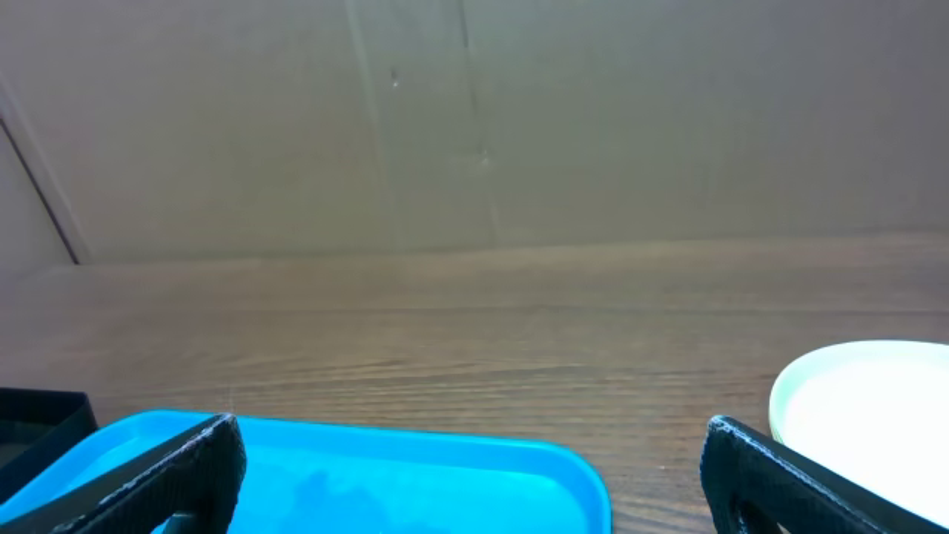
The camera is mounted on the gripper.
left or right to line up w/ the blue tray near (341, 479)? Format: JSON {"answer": "left"}
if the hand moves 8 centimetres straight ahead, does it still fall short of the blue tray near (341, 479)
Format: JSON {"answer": true}
